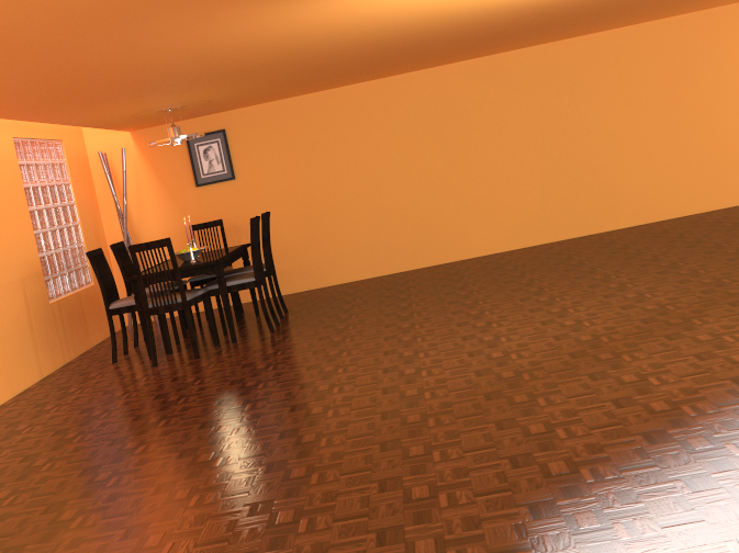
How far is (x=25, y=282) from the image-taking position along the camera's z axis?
6.73 meters

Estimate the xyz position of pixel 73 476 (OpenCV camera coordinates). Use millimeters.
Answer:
(-1210, 816, 3979)

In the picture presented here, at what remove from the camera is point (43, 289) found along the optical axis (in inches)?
277

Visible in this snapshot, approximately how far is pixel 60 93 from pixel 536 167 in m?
4.61

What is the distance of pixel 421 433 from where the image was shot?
142 inches

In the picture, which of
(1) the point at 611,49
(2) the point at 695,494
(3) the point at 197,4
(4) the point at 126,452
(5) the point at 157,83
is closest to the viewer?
(2) the point at 695,494

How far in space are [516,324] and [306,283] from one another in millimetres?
3694

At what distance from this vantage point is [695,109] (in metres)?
8.47

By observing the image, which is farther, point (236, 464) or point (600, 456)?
point (236, 464)

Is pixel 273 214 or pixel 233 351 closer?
pixel 233 351

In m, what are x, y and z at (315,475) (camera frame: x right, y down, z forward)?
(-0.19, 0.68, 3.37)

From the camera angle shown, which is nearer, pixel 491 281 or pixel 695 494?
pixel 695 494

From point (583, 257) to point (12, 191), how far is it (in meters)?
4.17

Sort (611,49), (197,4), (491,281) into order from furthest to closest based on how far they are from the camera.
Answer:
(611,49) → (491,281) → (197,4)

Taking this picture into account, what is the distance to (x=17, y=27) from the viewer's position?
3291 millimetres

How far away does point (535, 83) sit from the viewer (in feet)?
27.8

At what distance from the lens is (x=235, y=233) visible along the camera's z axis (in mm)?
8682

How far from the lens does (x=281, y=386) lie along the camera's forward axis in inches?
193

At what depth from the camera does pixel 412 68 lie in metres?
8.15

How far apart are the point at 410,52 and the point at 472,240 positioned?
7.64 ft

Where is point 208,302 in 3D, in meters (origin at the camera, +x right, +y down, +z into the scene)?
(-1.09, 0.17, 6.58)

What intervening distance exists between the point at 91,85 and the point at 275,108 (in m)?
3.54

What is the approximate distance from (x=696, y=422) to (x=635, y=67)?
19.3 ft
